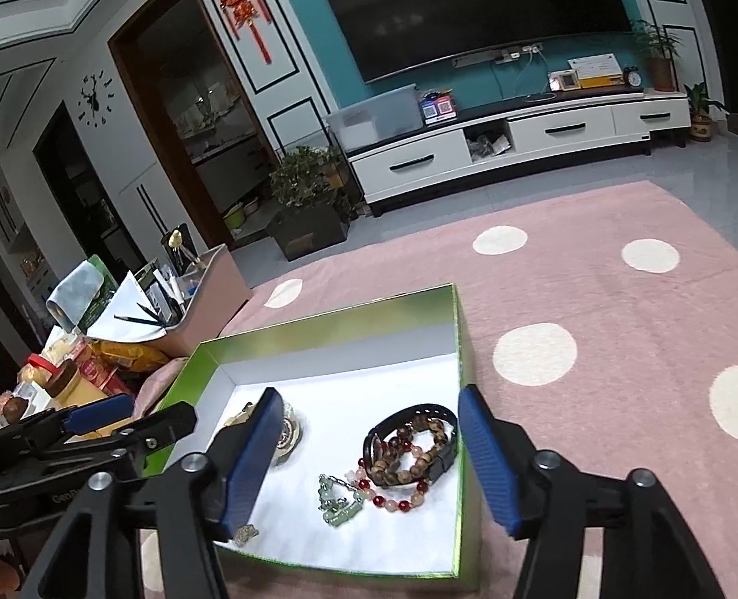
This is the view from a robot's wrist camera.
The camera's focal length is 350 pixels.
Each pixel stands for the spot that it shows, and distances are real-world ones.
Now find how far pixel [195, 396] is from pixel [143, 207].
2.86 m
How far is pixel [396, 79] from pixel [255, 44]?
0.89 m
In this image, which is closer: pixel [396, 79] or pixel [143, 207]?
pixel [396, 79]
Tell me the distance between pixel [376, 376] and pixel [453, 539].
0.17 m
Less than 2.5 m between the lens and pixel [255, 44]?
yes
